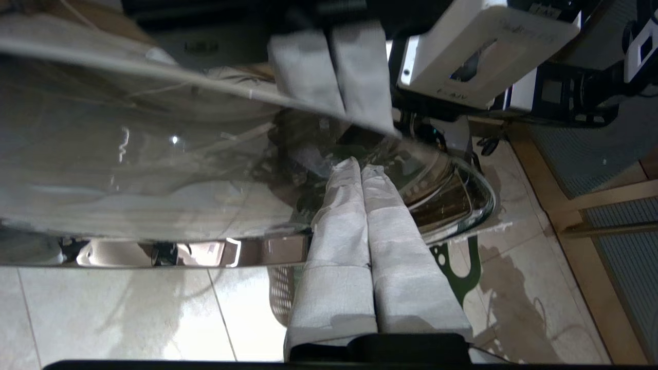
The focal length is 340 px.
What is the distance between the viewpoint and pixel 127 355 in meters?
0.70

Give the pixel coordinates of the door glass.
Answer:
(154,169)
